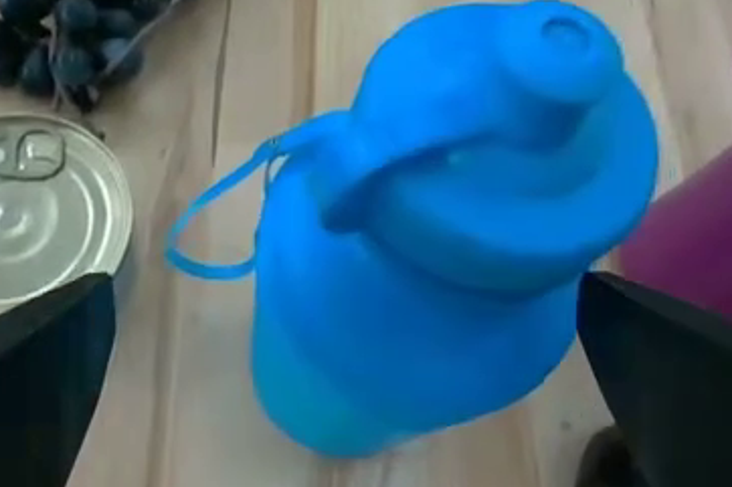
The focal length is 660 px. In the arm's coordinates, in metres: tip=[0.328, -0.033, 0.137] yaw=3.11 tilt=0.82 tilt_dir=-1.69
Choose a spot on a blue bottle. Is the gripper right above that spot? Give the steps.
Blue bottle: at (458, 188)
Spot straight below the gripper: (329, 336)
Error right in the image ≈ 0.013 m
Error up in the image ≈ 0.010 m
Image right, in the arm's axes = (cos(yaw), sin(yaw)) = (cos(3.11), sin(3.11)) = (-1.000, 0.032)
Image up, in the arm's axes = (-sin(yaw), cos(yaw)) = (-0.032, -1.000)
Move = error right × image right + error up × image up = 0.013 × (-1.000, 0.032) + 0.010 × (-0.032, -1.000) = (-0.013, -0.010) m
New position = tip + move = (0.328, -0.033) + (-0.013, -0.010) = (0.315, -0.043) m
Length of the move = √((-0.013)² + (-0.010)²) = 0.016 m
Lined up (within 0.02 m)? 0.016 < 0.02, so yes
